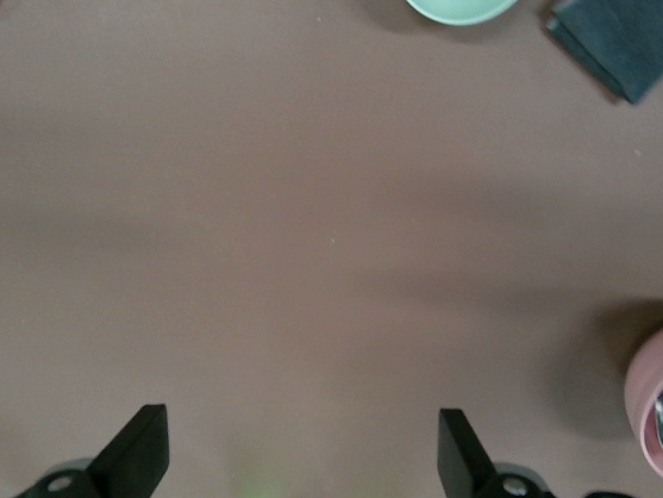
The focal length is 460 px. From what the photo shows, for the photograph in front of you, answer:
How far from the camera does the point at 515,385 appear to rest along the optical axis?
0.543 meters

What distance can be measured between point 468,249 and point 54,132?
43.3cm

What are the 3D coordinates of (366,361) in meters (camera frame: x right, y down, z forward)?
(0.040, 0.131, 0.536)

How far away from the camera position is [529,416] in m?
0.559

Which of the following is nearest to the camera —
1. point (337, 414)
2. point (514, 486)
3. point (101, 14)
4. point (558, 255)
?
point (514, 486)

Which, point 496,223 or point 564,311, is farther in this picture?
point 564,311

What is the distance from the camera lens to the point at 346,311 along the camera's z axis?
1.684 feet

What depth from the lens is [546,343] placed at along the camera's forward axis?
0.522 metres

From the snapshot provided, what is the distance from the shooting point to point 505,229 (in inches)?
18.70

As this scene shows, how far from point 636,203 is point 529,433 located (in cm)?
30.3

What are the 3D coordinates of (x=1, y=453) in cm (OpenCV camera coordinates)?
(-43.0, 26.7, 60.1)

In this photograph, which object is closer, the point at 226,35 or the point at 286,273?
the point at 226,35

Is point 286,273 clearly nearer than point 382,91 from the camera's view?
No

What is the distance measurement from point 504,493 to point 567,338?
48.1 centimetres

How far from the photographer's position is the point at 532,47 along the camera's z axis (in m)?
0.413

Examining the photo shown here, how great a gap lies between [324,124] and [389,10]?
0.377ft

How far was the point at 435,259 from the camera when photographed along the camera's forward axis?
19.23 inches

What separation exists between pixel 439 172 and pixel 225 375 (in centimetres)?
33.8

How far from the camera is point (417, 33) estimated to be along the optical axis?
1.352ft

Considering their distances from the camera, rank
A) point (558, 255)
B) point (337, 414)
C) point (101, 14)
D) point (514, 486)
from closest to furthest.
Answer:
point (514, 486)
point (101, 14)
point (558, 255)
point (337, 414)

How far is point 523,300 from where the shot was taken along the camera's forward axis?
19.83 inches

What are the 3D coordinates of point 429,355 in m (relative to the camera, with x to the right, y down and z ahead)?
(0.113, 0.123, 0.531)

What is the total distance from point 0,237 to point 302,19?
1.279ft
